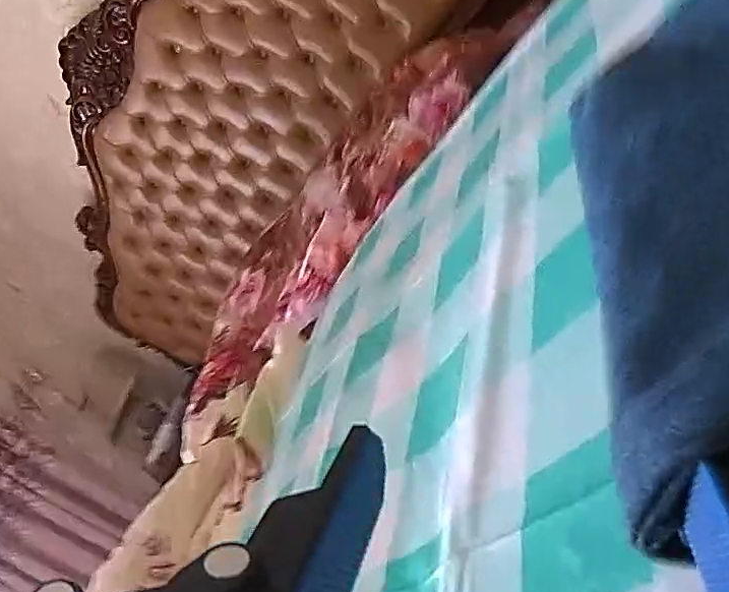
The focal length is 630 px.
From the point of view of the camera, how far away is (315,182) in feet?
4.818

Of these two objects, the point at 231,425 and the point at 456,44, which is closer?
the point at 231,425

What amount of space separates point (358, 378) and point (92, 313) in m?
2.440

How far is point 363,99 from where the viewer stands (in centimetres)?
163.0

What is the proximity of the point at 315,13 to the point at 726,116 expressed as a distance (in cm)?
154.5

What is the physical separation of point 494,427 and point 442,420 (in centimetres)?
4.9

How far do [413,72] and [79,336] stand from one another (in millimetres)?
2096

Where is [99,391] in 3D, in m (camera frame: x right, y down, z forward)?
(-1.253, 0.428, 2.704)

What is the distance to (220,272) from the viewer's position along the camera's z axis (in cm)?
215.5

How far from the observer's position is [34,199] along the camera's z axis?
7.343 feet

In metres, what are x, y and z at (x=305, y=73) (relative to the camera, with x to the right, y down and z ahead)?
(-0.181, -0.592, 1.626)

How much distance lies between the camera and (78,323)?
262.4 cm

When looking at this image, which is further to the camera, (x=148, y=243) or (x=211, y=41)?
(x=148, y=243)

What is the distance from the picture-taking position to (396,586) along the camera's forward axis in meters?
0.231

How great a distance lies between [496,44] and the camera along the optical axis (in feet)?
3.742

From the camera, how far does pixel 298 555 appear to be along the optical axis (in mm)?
83

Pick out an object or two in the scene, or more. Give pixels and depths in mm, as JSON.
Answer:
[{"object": "cloth", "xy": [492, 347], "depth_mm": 257}]

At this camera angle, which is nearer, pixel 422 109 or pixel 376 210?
pixel 376 210
